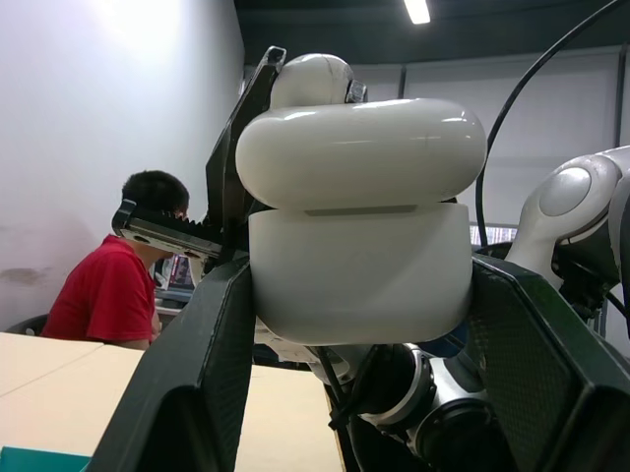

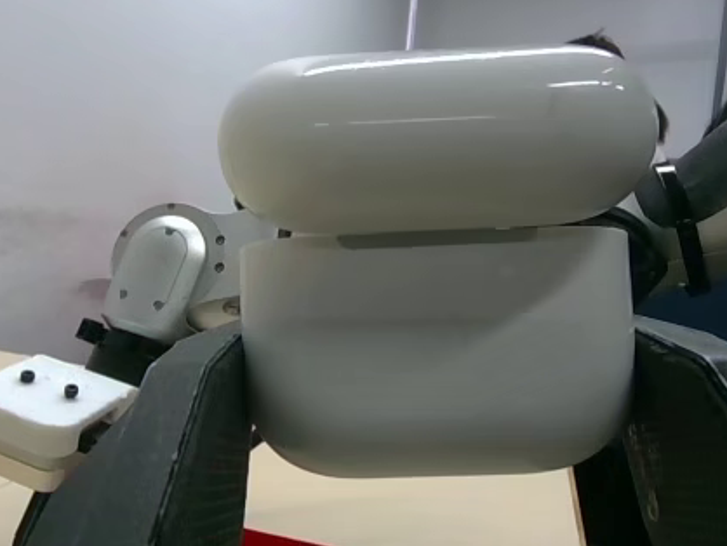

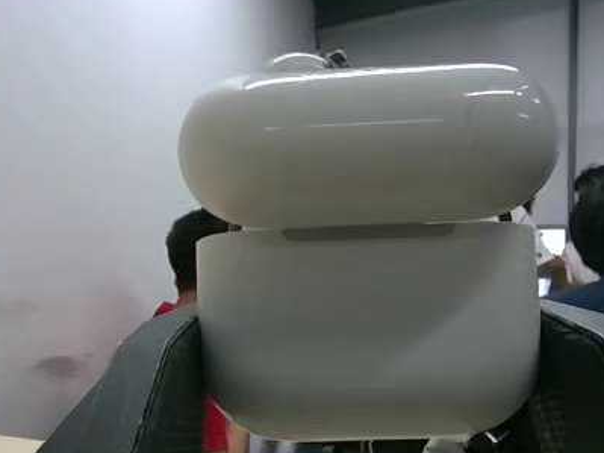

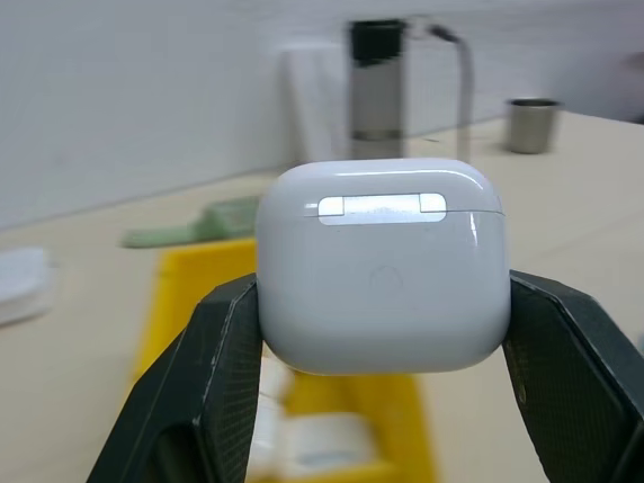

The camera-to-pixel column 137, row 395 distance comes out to 2.5 in.
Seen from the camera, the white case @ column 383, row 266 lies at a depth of 3.5 in.
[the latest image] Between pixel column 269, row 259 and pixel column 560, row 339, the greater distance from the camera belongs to pixel column 269, row 259.
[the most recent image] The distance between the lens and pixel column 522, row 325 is 3.4 in.
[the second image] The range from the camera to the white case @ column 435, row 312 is 3.4 in.
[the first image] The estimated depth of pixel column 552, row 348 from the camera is 2.4 in.
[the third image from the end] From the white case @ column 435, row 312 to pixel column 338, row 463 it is 0.9 in.
